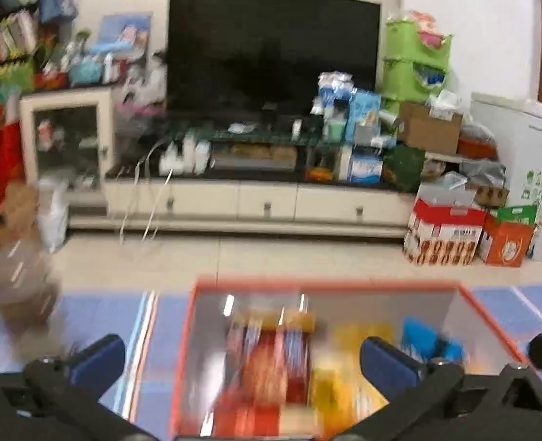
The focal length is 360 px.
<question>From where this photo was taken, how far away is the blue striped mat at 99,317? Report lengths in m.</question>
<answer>Around 0.41 metres.</answer>
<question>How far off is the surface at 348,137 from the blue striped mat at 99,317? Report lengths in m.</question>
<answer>Close to 1.34 metres.</answer>
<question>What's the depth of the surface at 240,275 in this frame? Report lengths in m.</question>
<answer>Looks like 1.31 metres.</answer>
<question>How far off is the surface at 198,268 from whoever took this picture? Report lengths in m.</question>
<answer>I'd estimate 1.32 metres.</answer>
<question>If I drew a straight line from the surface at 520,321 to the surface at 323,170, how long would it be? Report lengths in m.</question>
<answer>Roughly 1.21 metres in a straight line.</answer>
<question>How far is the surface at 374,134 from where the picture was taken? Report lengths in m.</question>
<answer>Its depth is about 1.54 metres.</answer>
